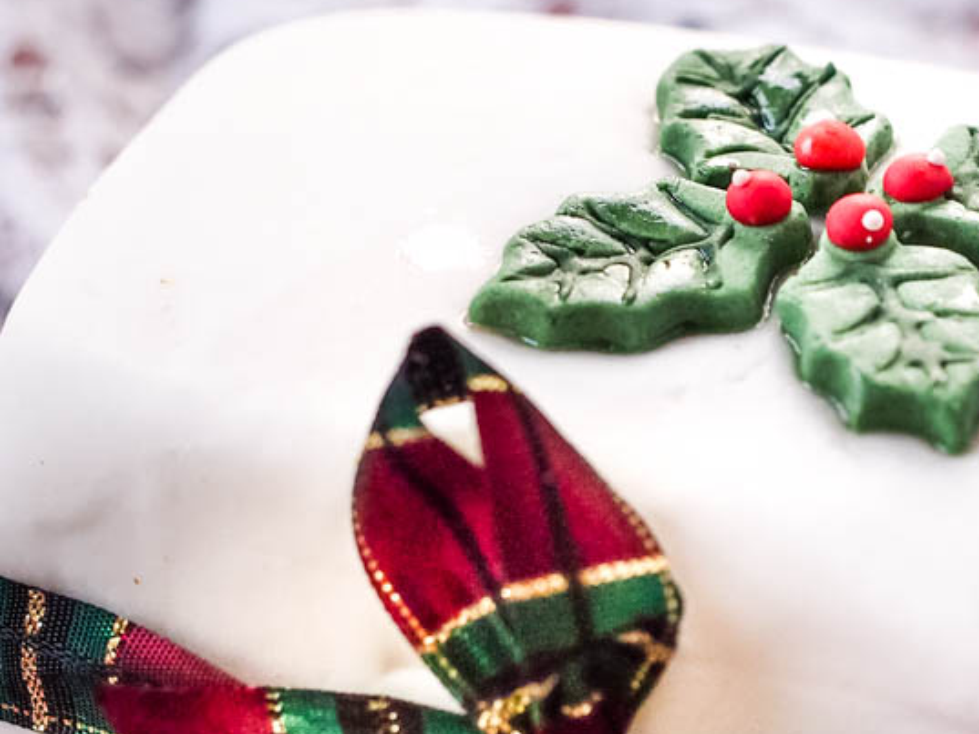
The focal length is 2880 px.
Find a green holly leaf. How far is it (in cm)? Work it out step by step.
Location: (637, 270)
Edges: (476, 295), (812, 241)
Size in the image = √((812 - 476)² + (295 - 241)²) = 340 px
True size ≈ 3.7 cm
Distance from the camera = focal length · true size / size in the image = 2880 · 3.7 / 340 = 31.3 cm
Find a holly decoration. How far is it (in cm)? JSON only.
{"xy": [868, 254], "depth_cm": 30.9}
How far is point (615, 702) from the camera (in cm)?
29.6
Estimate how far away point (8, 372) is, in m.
0.32
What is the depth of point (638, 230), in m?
0.32
